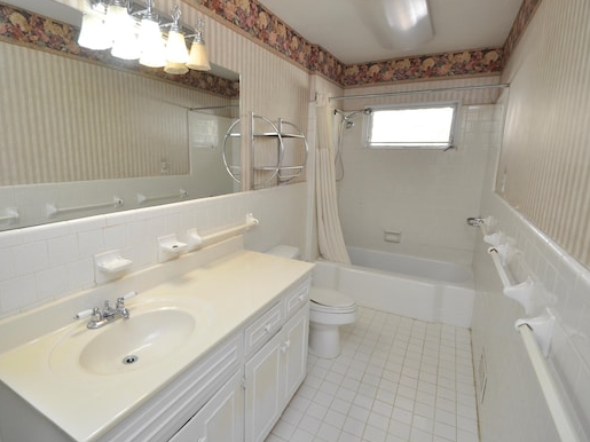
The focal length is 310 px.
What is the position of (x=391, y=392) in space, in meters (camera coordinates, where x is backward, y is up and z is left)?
(-2.04, -1.07, -0.59)

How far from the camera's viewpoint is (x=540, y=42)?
1526mm

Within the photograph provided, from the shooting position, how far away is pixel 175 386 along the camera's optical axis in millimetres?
912

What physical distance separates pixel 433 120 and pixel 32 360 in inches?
146

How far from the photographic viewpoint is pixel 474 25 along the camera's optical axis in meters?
2.48

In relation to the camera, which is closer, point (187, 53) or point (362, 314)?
point (187, 53)

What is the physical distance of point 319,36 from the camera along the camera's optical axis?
2667mm

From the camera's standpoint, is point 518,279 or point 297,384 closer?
point 518,279

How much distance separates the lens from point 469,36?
2699 millimetres

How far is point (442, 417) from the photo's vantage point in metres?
1.88

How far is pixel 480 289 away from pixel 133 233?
2.48 metres

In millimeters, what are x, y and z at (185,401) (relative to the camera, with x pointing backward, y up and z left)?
(-959, -557, 344)

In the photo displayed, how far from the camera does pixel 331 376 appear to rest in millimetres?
2145

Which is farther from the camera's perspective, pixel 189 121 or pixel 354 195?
pixel 354 195

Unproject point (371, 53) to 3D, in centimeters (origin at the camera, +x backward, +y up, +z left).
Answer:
(-312, 167, -75)

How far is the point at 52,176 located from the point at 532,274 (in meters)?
1.72

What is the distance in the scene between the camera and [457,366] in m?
2.34

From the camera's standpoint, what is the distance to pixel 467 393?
209 centimetres

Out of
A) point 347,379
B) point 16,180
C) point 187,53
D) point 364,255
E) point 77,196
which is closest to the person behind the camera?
point 16,180

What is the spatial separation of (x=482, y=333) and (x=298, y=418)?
128 centimetres

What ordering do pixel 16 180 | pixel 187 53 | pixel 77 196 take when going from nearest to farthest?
pixel 16 180, pixel 77 196, pixel 187 53

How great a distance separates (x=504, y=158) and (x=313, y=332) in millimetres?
1793

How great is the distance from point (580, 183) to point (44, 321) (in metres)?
1.65
